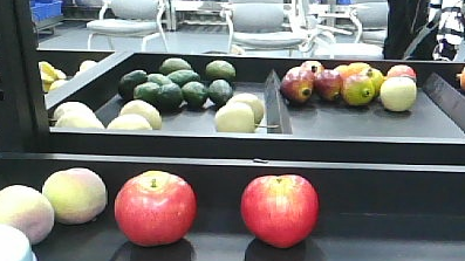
Q1. To pick up the dark apple near (278, 203), how wide is it across (centimetres)? Roughly is fine. Return JSON.
A1. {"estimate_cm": 10}

